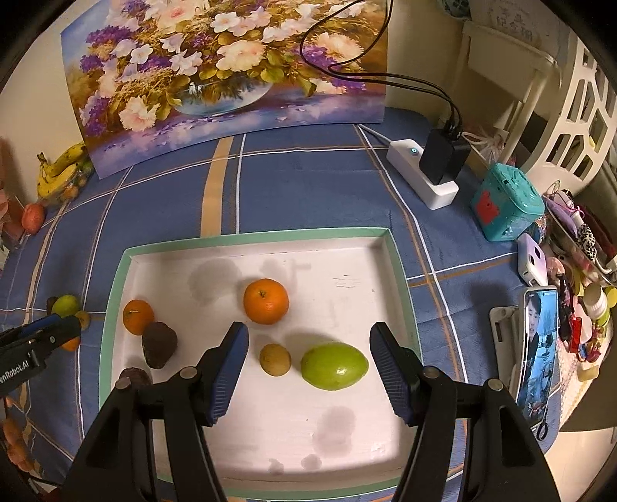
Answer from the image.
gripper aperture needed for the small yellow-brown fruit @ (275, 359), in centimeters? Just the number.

2.7

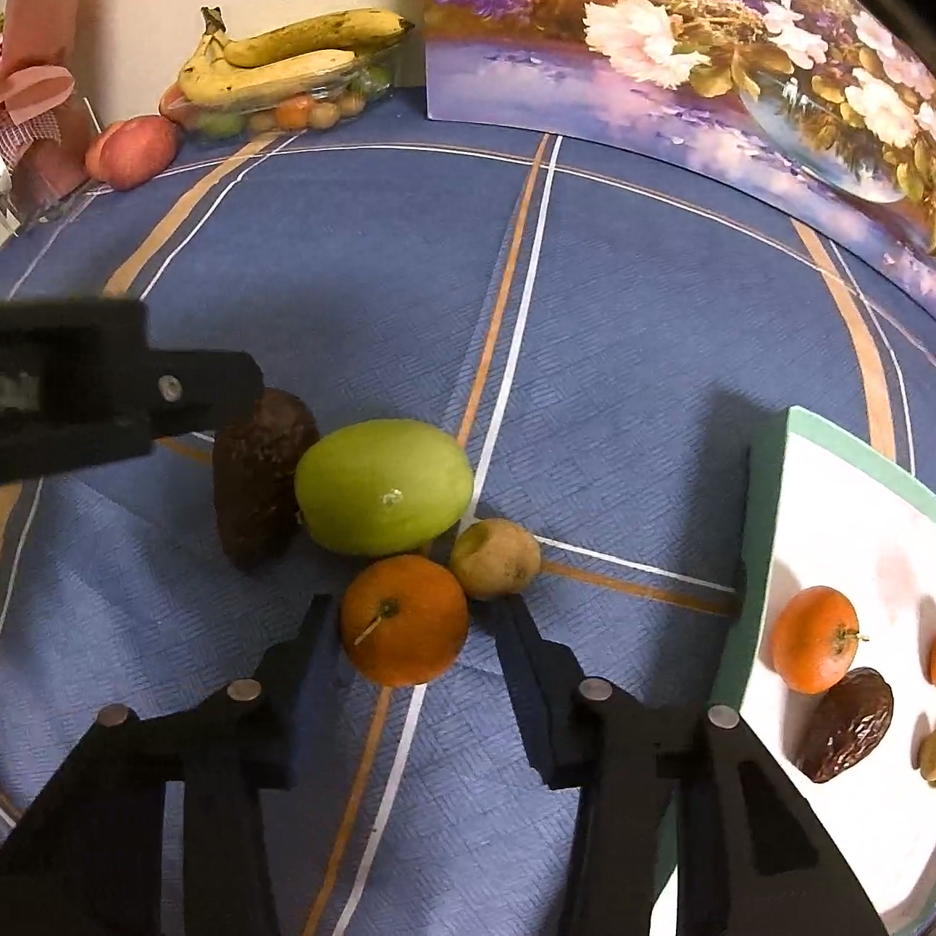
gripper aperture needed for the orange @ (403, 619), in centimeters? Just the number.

3.4

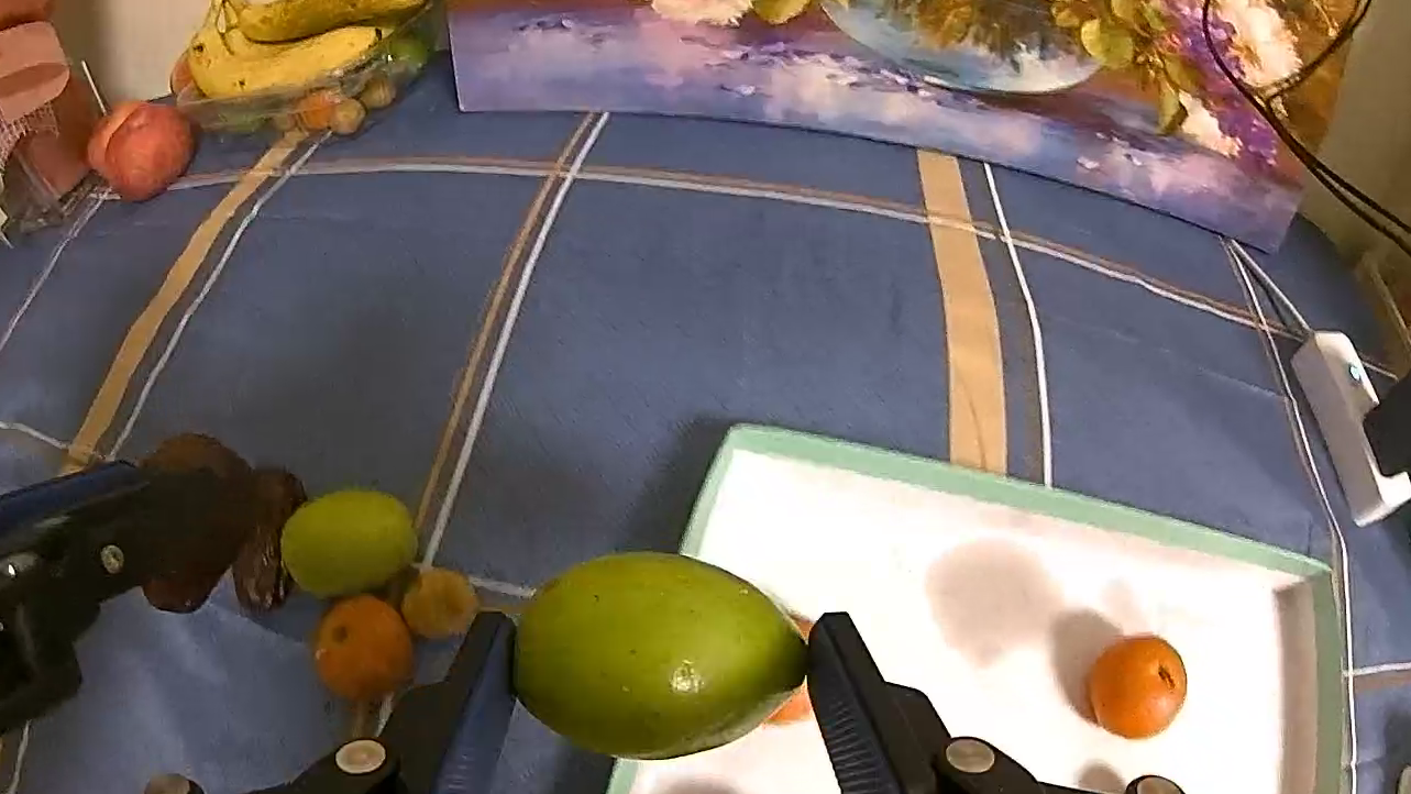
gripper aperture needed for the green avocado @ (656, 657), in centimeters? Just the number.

3.5

